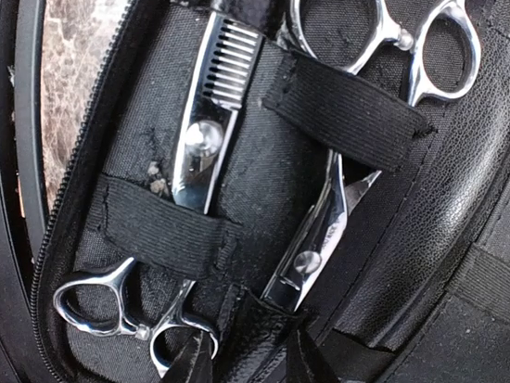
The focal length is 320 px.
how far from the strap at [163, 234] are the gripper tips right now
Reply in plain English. approx 47 millimeters
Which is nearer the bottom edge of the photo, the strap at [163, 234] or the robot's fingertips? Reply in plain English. The robot's fingertips are closer to the bottom edge than the strap at [163, 234].
